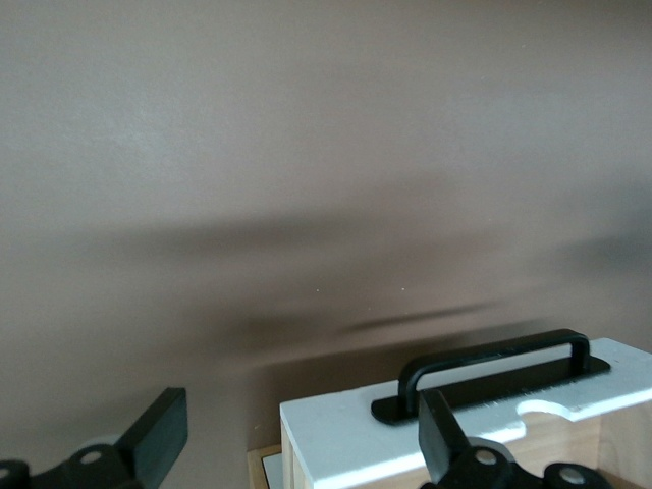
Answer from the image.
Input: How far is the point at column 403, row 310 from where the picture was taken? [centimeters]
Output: Its depth is about 42 cm.
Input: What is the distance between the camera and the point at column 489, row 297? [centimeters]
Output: About 46 cm.
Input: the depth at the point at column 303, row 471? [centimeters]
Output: Estimated at 22 cm.
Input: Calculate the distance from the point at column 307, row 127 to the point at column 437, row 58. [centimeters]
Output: About 15 cm.
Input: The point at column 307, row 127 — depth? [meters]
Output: The point at column 307, row 127 sits about 0.35 m away.
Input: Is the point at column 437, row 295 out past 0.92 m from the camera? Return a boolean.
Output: false
